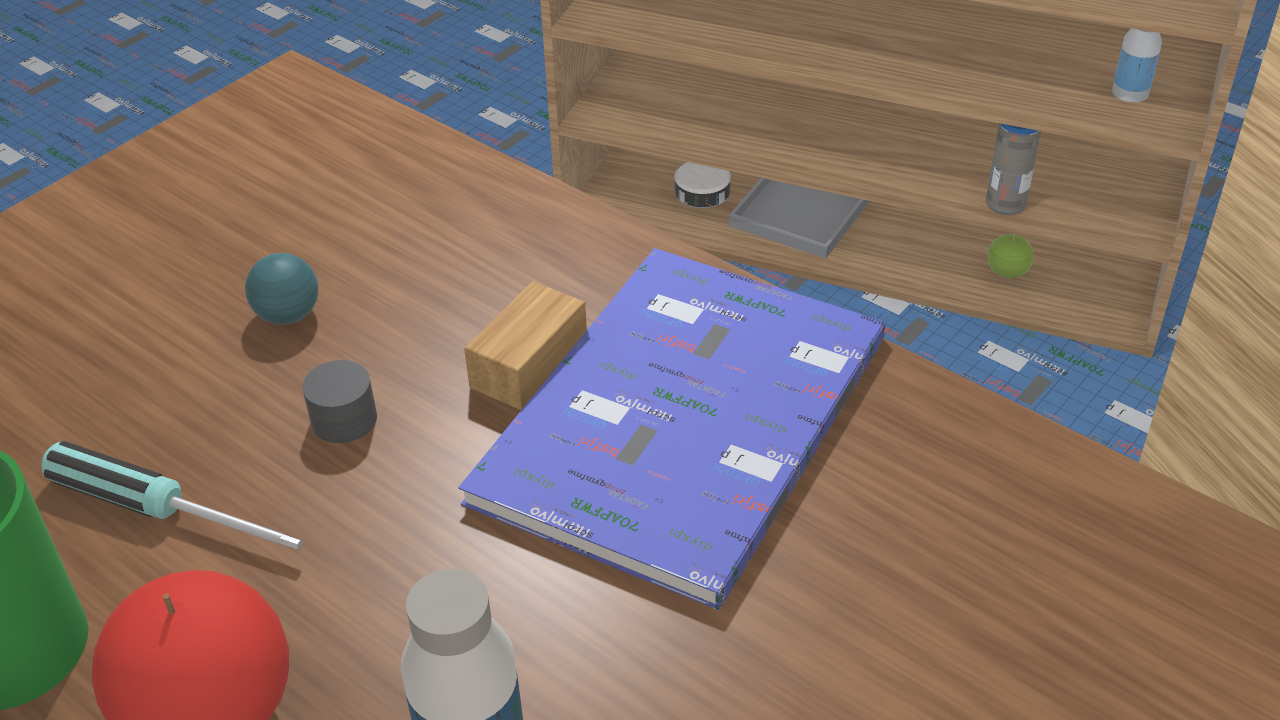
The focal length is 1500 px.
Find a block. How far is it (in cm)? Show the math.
Location: (524, 344)
Opposite edges: (482, 392), (563, 293)
Size in the image = √((563 − 482)² + (392 − 293)²) = 128 px
Physical size ≈ 6.9 cm
Distance = focal length × physical size ÷ size in the image = 1500 × 6.9 ÷ 128 = 80.9 cm
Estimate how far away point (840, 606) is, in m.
0.690
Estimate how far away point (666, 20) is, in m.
2.035
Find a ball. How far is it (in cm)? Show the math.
Location: (281, 288)
Opposite edges: (245, 289), (318, 289)
Size in the image = 318 − 245 = 73 px
Physical size ≈ 3.9 cm
Distance = focal length × physical size ÷ size in the image = 1500 × 3.9 ÷ 73 = 80.1 cm
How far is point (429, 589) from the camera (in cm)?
55.1
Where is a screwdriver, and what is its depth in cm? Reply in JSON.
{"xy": [135, 488], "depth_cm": 72.5}
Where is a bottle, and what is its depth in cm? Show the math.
Location: (457, 653)
Opposite edges: (406, 644), (511, 644)
Size in the image = 511 − 406 = 105 px
Physical size ≈ 3.9 cm
Distance = focal length × physical size ÷ size in the image = 1500 × 3.9 ÷ 105 = 55.7 cm
